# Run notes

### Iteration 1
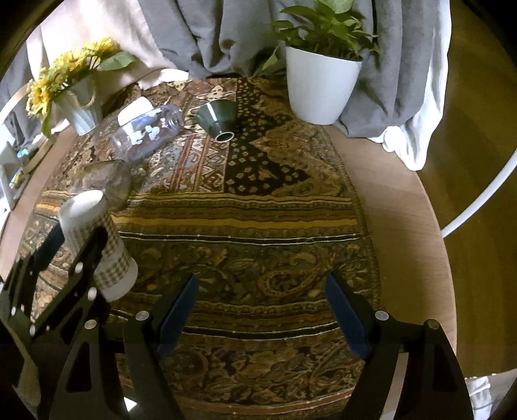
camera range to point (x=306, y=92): 0.296 meters
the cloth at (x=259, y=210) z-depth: 0.239 meters
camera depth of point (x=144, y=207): 0.234 meters
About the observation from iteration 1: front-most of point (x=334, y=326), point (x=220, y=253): point (x=334, y=326)
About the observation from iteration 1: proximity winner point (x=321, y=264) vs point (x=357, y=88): point (x=321, y=264)

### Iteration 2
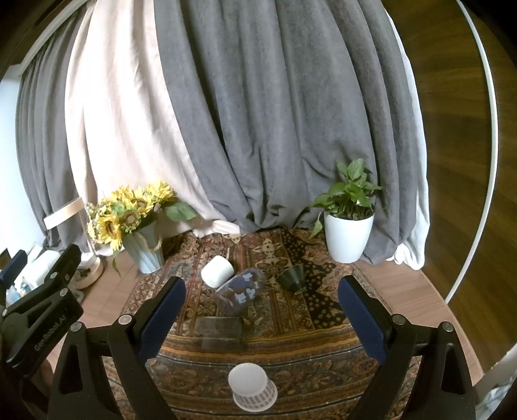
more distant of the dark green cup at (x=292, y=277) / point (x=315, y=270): point (x=315, y=270)
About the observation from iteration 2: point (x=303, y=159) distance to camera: 0.585 meters
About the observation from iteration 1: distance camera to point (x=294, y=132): 0.326 meters
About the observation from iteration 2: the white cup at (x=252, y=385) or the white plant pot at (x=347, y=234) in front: the white cup
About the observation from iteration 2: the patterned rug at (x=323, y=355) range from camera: 0.293 meters
